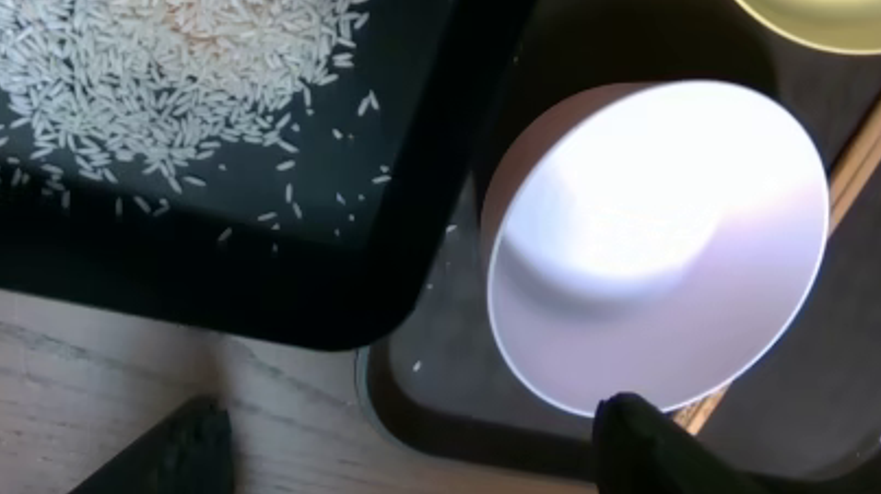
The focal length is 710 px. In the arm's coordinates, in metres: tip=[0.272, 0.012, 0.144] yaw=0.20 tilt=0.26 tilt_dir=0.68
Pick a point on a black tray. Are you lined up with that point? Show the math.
Black tray: at (302, 285)
Going straight down, the gripper lands at: (301, 132)
Offset right in the image ≈ -0.002 m
Offset up in the image ≈ -0.053 m
Image right, in the arm's axes = (cos(yaw), sin(yaw)) = (cos(0.20), sin(0.20)) = (0.980, 0.199)
Image up, in the arm's axes = (-sin(yaw), cos(yaw)) = (-0.199, 0.980)
Move = offset right × image right + offset up × image up = -0.002 × (0.980, 0.199) + (-0.053) × (-0.199, 0.980) = (0.009, -0.052) m
Target = tip + move = (0.272, 0.012) + (0.009, -0.052) = (0.281, -0.040) m
Length of the move = √(0.009² + (-0.052)²) = 0.053 m
Lined up (within 0.02 m)? 0.053 ≥ 0.02, so no
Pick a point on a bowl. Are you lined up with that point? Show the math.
Bowl: at (656, 210)
Going straight down, the gripper lands at: (301, 132)
Offset right in the image ≈ 0.133 m
Offset up in the image ≈ -0.035 m
Image right, in the arm's axes = (cos(yaw), sin(yaw)) = (cos(0.20), sin(0.20)) = (0.980, 0.199)
Image up, in the arm's axes = (-sin(yaw), cos(yaw)) = (-0.199, 0.980)
Move = offset right × image right + offset up × image up = 0.133 × (0.980, 0.199) + (-0.035) × (-0.199, 0.980) = (0.137, -0.008) m
Target = tip + move = (0.272, 0.012) + (0.137, -0.008) = (0.409, 0.004) m
Length of the move = √(0.137² + (-0.008)²) = 0.137 m
Lined up (within 0.02 m)? 0.137 ≥ 0.02, so no
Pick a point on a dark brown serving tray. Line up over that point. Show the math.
Dark brown serving tray: at (831, 418)
Going straight down, the gripper lands at: (301, 132)
Offset right in the image ≈ 0.247 m
Offset up in the image ≈ -0.154 m
Image right, in the arm's axes = (cos(yaw), sin(yaw)) = (cos(0.20), sin(0.20)) = (0.980, 0.199)
Image up, in the arm's axes = (-sin(yaw), cos(yaw)) = (-0.199, 0.980)
Move = offset right × image right + offset up × image up = 0.247 × (0.980, 0.199) + (-0.154) × (-0.199, 0.980) = (0.273, -0.102) m
Target = tip + move = (0.272, 0.012) + (0.273, -0.102) = (0.545, -0.090) m
Length of the move = √(0.273² + (-0.102)²) = 0.291 m
Lined up before the move (within 0.02 m)? 0.291 ≥ 0.02, so no
